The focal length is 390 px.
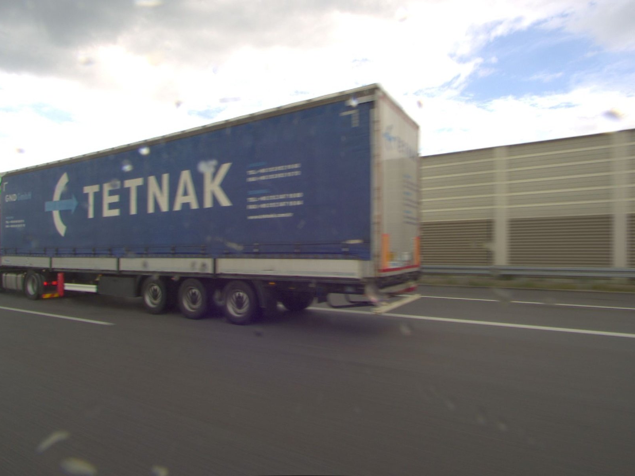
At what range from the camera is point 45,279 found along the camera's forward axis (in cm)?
1153

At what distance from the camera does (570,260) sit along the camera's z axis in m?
15.8

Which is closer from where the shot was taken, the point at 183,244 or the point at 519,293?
the point at 183,244

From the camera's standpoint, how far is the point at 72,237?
1063 cm

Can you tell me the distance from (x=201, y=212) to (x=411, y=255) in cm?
455

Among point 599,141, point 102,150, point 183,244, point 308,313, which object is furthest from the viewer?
point 599,141

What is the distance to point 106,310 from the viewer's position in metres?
9.60

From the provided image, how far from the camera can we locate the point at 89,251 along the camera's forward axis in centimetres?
1026

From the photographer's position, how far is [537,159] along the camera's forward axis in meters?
16.6

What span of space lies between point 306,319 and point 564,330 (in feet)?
16.1

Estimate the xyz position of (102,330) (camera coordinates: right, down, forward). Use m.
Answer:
(-4.04, 1.67, 7.09)

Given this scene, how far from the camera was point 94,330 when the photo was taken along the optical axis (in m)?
7.19

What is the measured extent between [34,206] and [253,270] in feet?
28.7

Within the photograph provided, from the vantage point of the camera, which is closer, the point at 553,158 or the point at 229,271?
the point at 229,271

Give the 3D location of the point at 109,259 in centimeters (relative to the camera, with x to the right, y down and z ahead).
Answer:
(-538, 54, 983)

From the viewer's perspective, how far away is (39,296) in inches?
429

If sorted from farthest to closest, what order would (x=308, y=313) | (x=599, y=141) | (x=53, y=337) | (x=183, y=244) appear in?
(x=599, y=141) → (x=308, y=313) → (x=183, y=244) → (x=53, y=337)

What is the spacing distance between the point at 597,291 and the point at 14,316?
17578 millimetres

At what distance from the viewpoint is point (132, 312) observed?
362 inches

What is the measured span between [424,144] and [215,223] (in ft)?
14.3

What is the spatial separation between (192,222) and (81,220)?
4.37 meters

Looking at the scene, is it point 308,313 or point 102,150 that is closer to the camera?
point 308,313

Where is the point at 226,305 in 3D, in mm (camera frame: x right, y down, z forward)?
(-1864, 1329, 7853)
